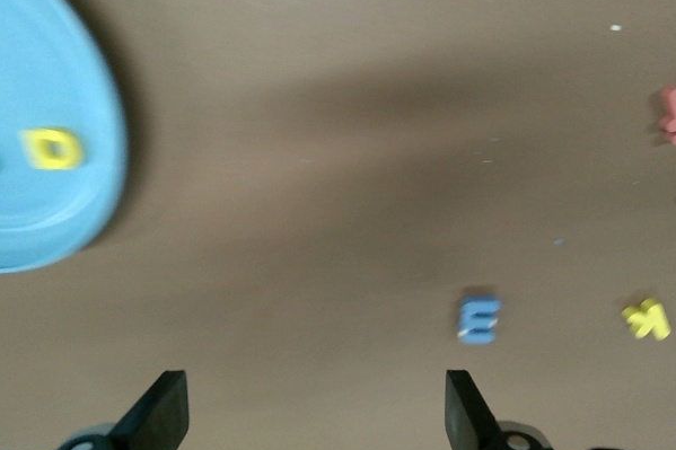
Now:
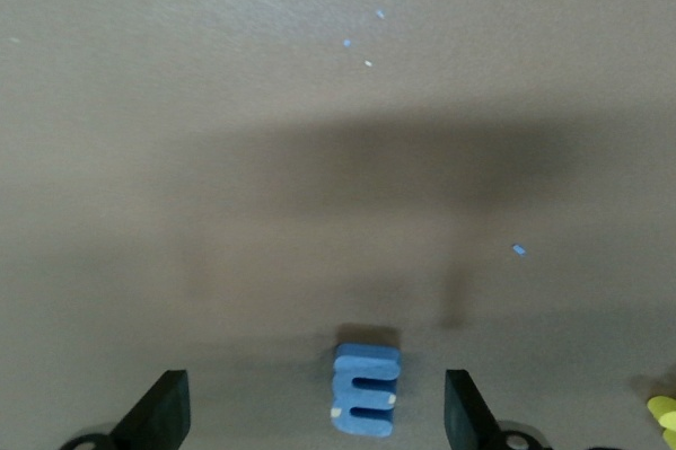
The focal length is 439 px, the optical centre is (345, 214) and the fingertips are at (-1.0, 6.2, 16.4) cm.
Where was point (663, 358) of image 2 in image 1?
[629, 287]
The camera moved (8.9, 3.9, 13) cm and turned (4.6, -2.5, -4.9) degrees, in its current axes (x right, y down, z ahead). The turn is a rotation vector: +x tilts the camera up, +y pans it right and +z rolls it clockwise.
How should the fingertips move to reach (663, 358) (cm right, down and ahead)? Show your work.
In image 1: (629, 287)
Lens distortion: small
Corrected for the turn = (629, 287) rotated by (-4.6, 2.5, 4.9) degrees = (654, 353)
Shift in x = 654 − 663 = -9 px, too small to triangulate
Depth by eye ≈ 15.4 cm
Right of the camera ≈ 11.3 cm
Down from the camera ≈ 5.1 cm
From the fingertips = (right, down, depth) − fingertips = (11.3, 5.1, 15.4) − (-1.0, 6.2, 16.4) = (12.3, -1.1, -1.0) cm
Between the fingers? no
